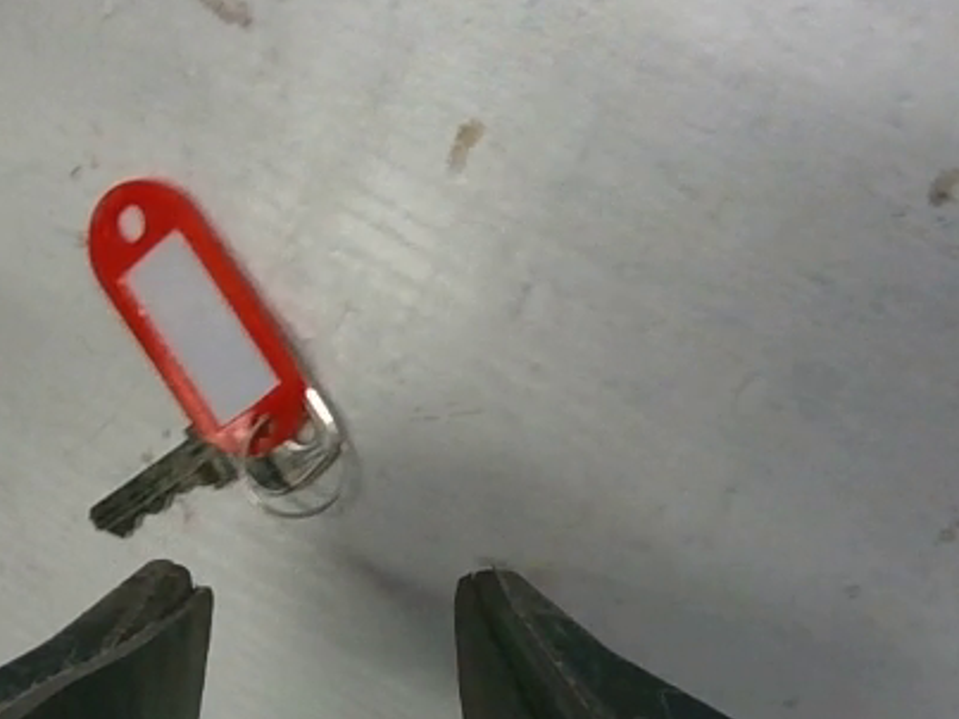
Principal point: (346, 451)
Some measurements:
Question: Determine the 3D coordinates of the red-tagged key in the camera frame, defined as x right, y down, z forward, and express them in centimeters.
Answer: (-2.8, -2.7, 16.8)

